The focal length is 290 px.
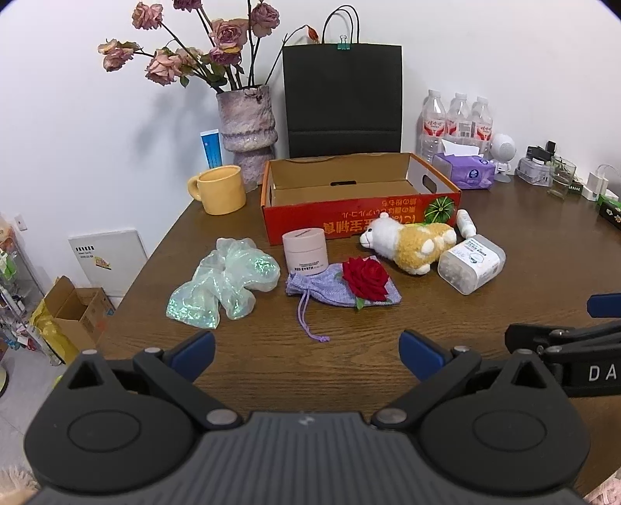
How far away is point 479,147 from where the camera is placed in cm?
63.8

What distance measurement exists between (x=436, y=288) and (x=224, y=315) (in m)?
0.277

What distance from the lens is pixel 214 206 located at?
1.865ft

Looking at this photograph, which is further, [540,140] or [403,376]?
[540,140]

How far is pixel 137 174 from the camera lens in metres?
0.791

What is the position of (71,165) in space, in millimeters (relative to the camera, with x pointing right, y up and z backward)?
(-859, 350, -756)

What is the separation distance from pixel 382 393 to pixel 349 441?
0.753 ft

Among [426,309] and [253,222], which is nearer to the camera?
[426,309]

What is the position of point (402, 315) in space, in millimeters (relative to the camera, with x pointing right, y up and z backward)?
(114, -64, -328)

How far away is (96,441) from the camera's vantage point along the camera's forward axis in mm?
40

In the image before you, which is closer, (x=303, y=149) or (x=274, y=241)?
(x=274, y=241)

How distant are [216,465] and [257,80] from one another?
77.5 centimetres

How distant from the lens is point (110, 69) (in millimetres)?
398

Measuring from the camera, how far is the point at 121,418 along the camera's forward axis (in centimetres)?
4.9

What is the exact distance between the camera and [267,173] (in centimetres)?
54.0

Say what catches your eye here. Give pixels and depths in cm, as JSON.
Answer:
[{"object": "empty red cardboard box", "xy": [361, 222], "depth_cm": 45.3}]

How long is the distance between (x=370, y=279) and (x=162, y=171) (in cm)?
75.9

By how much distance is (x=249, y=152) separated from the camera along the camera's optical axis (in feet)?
2.106
